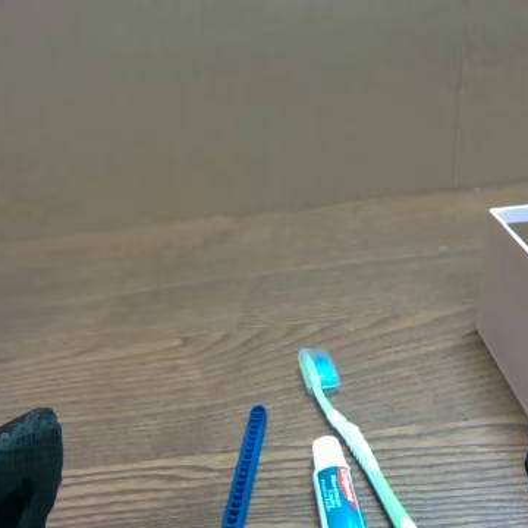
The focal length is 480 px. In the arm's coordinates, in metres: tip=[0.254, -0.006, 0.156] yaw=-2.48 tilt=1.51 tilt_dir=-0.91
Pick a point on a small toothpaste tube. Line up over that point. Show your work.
Small toothpaste tube: at (338, 505)
Going straight down, the gripper lands: below the image
Offset right in the image ≈ 0.008 m
Offset up in the image ≈ 0.080 m
Image right, in the arm's axes = (cos(yaw), sin(yaw)) = (cos(-2.48), sin(-2.48)) = (-0.789, -0.614)
Image up, in the arm's axes = (-sin(yaw), cos(yaw)) = (0.614, -0.789)
Move = offset right × image right + offset up × image up = 0.008 × (-0.789, -0.614) + 0.080 × (0.614, -0.789) = (0.043, -0.068) m
Goal = tip + move = (0.254, -0.006) + (0.043, -0.068) = (0.297, -0.074) m
Distance to move = √(0.043² + (-0.068)²) = 0.080 m
Lined up to begin with (within 0.02 m)? 0.080 ≥ 0.02, so no
